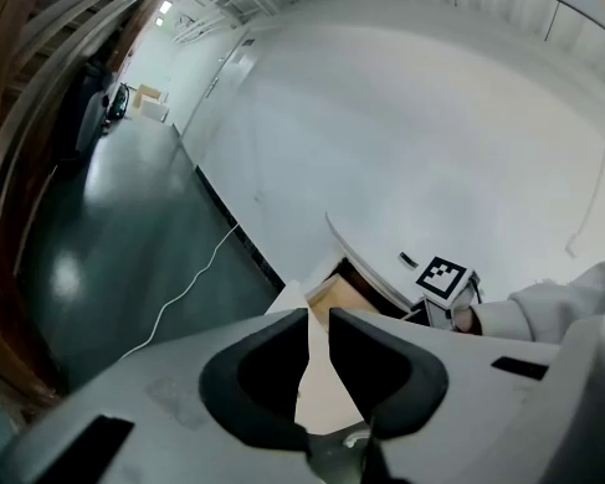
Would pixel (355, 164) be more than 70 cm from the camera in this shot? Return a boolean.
true
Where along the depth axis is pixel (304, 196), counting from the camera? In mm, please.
about 1163 mm
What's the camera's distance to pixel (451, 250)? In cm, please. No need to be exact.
about 73 cm
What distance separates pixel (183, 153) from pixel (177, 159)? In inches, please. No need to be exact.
about 14 in
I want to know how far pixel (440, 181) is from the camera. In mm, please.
about 740 mm
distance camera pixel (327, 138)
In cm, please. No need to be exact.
about 107 cm
